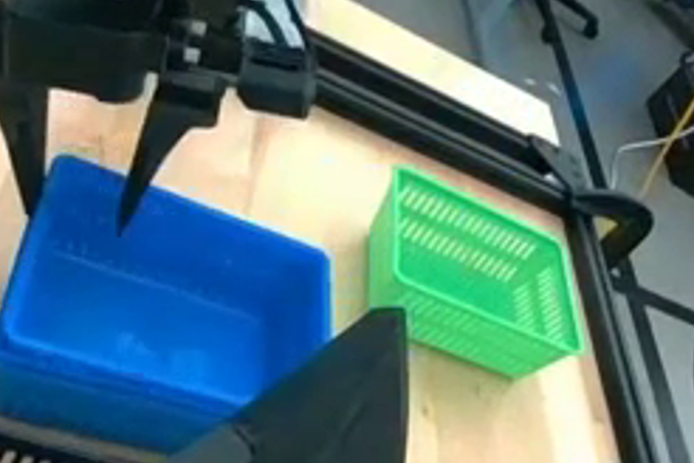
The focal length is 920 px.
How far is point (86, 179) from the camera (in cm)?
44.0
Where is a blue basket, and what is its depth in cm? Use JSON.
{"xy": [162, 317], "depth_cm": 48.6}
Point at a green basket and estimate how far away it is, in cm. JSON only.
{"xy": [475, 275], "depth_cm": 67.1}
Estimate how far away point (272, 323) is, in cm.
51.0
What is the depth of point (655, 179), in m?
2.84
